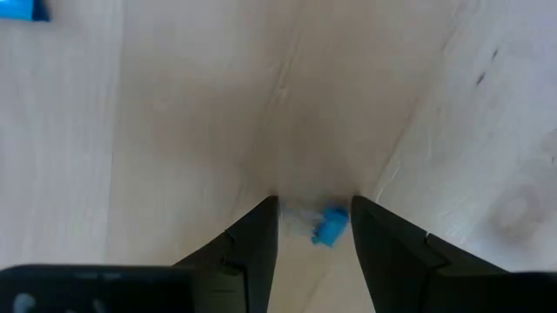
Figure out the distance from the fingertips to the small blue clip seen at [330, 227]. The gap is 1.4 centimeters.
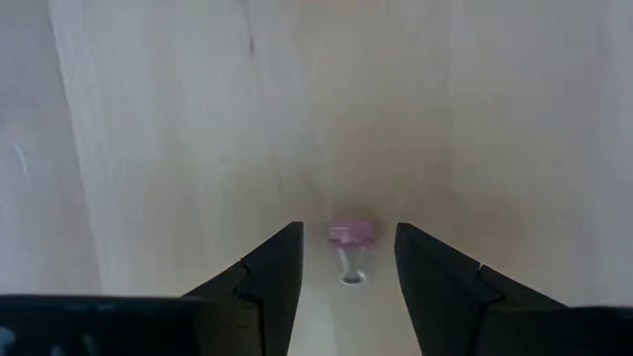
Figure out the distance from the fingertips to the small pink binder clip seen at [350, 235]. The gap is 1.2 centimeters.
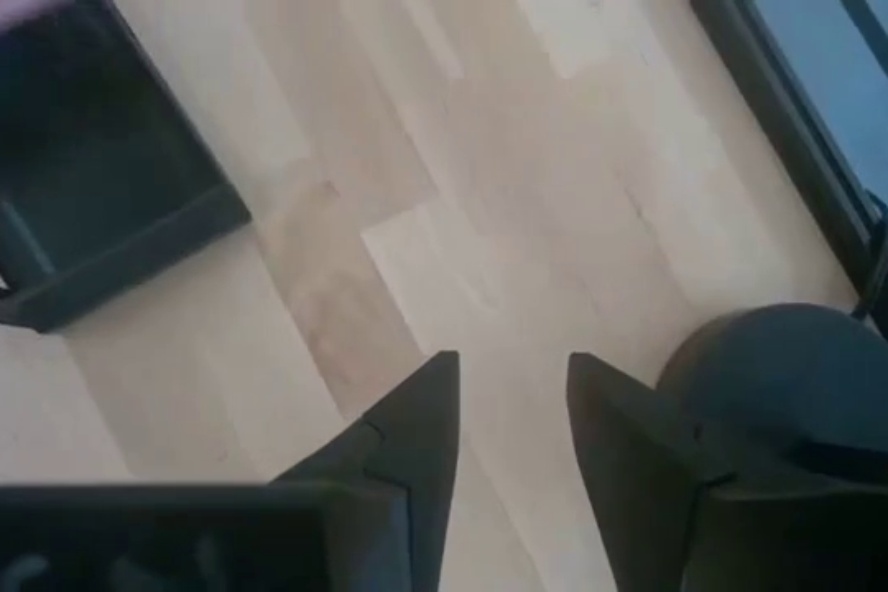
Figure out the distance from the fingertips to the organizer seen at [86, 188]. The gap is 24.9 centimeters.
